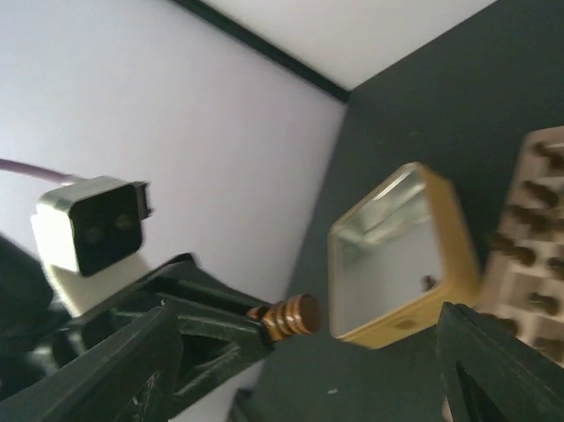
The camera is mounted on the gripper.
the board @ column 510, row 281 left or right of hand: right
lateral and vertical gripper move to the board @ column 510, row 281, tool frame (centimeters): right: 18.2, down: 13.7
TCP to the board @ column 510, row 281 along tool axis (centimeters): 19.1
